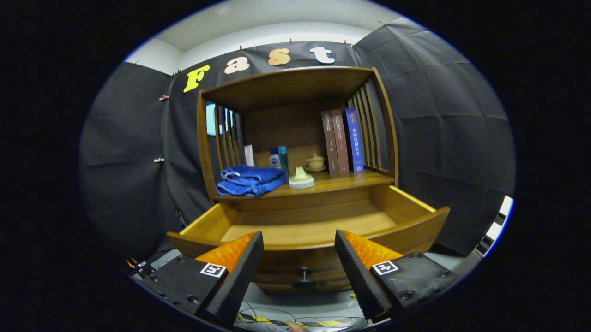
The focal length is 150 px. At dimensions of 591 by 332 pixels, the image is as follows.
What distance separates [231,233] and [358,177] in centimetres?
43.6

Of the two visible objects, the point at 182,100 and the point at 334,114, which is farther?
the point at 182,100

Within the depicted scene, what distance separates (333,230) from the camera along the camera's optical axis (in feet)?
1.18

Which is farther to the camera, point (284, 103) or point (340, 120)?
point (284, 103)

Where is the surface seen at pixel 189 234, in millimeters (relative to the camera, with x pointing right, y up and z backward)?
(-233, -151, -231)

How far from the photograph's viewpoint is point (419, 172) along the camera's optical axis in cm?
71.8

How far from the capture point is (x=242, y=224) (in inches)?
17.27

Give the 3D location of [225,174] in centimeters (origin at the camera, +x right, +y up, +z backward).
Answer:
(-23.8, -0.9, -44.9)

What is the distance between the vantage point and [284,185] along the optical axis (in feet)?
1.55

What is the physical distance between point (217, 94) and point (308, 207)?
54.3 cm

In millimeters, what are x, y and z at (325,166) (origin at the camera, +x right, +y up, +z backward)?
(114, 29, -629)

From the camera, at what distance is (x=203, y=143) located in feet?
1.23

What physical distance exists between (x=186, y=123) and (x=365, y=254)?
57.15 inches

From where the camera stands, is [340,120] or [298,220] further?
[340,120]

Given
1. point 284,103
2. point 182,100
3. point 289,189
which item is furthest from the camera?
point 182,100

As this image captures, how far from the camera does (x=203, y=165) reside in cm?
37.2

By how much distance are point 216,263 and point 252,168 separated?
0.47 m

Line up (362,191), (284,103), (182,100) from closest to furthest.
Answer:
(362,191) → (284,103) → (182,100)

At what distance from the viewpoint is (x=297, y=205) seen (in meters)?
0.51

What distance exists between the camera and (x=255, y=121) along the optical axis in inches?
27.38

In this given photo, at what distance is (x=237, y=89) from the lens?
385 millimetres

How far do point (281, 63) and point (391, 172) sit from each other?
127.7 cm

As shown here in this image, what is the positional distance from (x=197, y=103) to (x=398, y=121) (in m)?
1.10
